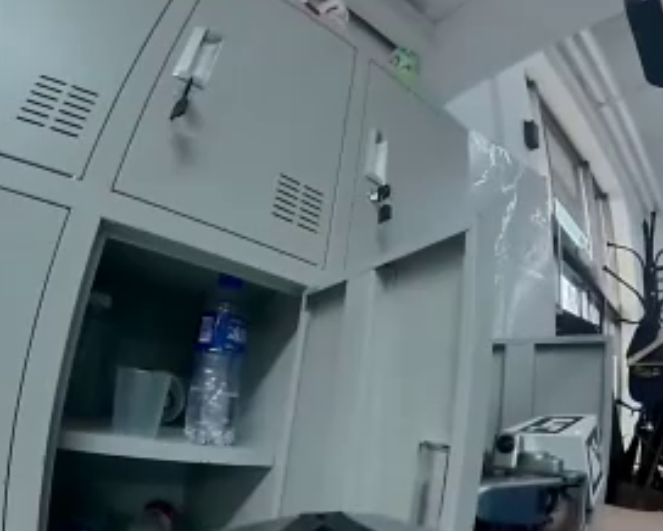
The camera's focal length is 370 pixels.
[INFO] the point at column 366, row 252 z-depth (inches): 20.8
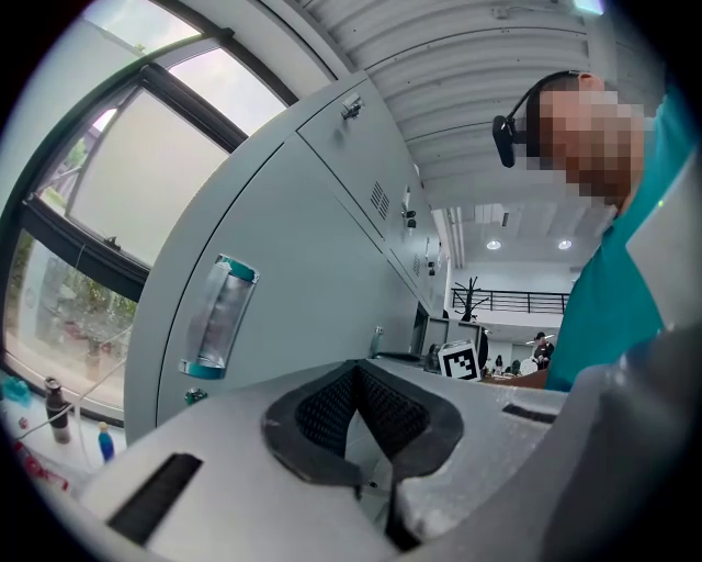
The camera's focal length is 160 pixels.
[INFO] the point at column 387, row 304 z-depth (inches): 15.1
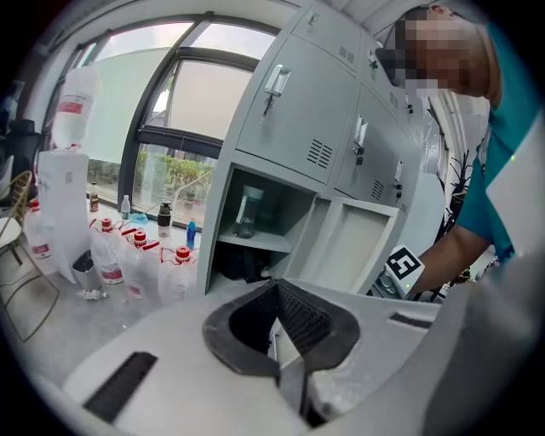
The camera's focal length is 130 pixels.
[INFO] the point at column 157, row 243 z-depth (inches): 21.1
